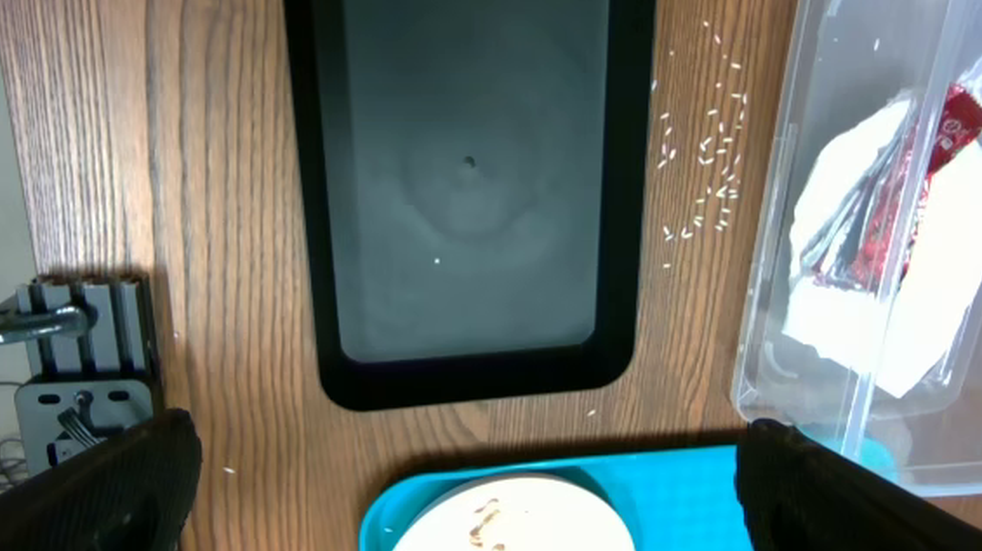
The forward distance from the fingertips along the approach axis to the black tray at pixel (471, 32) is 26.4 centimetres.
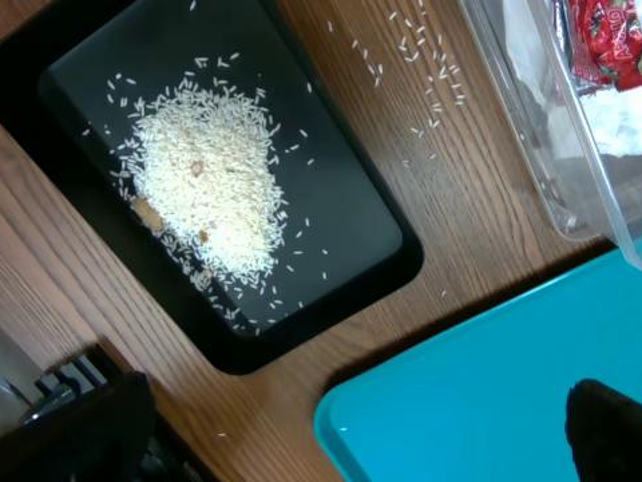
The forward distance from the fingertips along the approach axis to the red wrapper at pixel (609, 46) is 23.0 centimetres.
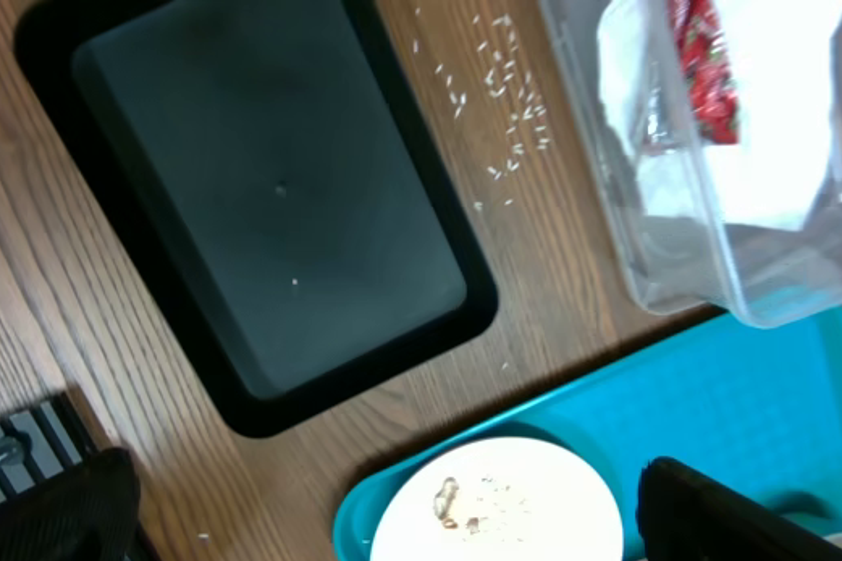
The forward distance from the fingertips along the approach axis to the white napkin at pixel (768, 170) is 27.2 centimetres.
